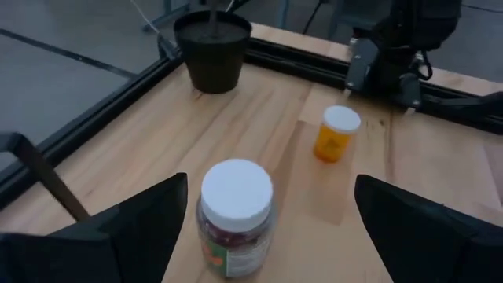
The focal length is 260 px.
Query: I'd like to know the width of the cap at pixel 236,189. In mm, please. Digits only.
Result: 48
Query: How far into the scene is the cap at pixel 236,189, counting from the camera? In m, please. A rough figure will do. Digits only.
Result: 0.17
